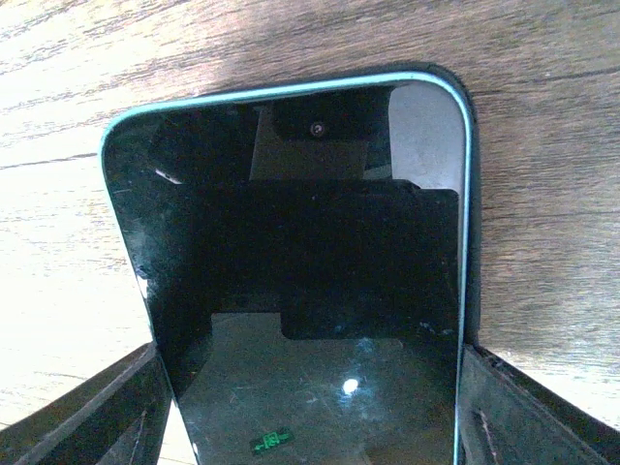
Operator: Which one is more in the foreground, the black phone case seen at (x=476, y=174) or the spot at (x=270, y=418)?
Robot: Comparing the black phone case seen at (x=476, y=174) with the spot at (x=270, y=418), the nearer to the camera is the black phone case seen at (x=476, y=174).
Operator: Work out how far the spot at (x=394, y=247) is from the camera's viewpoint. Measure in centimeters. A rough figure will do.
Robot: From where the picture was taken, the spot at (x=394, y=247) is about 8 centimeters away.
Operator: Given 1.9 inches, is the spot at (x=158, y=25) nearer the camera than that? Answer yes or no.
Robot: no
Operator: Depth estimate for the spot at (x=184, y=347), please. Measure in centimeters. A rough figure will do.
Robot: The z-distance from the camera to the spot at (x=184, y=347) is 10 centimeters.
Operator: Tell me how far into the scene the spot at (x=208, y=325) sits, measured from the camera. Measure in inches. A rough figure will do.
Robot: The z-distance from the camera to the spot at (x=208, y=325) is 4 inches.
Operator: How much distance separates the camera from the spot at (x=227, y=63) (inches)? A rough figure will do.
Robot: The spot at (x=227, y=63) lies at roughly 4 inches from the camera.
